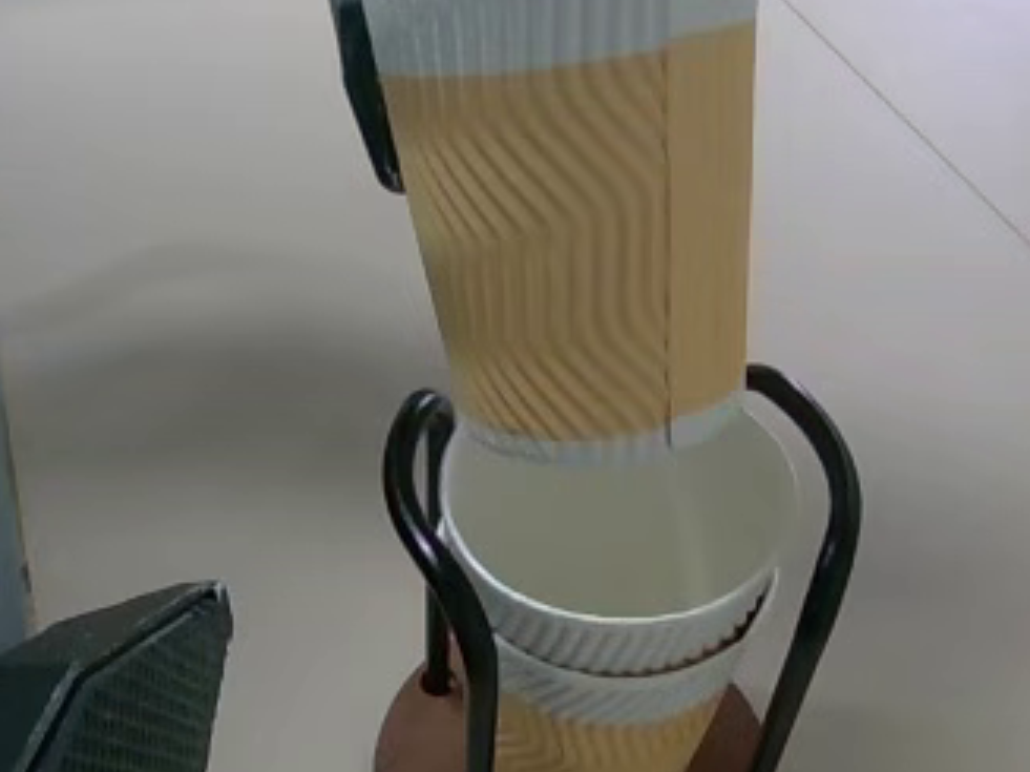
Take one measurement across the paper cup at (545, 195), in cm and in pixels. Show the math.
Physical size ≈ 5.3 cm
Edge pixels: (415, 211), (749, 171)
Size in pixels = √((749 − 415)² + (211 − 171)²) = 336 px
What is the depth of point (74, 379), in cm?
41.0
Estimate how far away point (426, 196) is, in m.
0.196
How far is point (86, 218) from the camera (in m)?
0.467
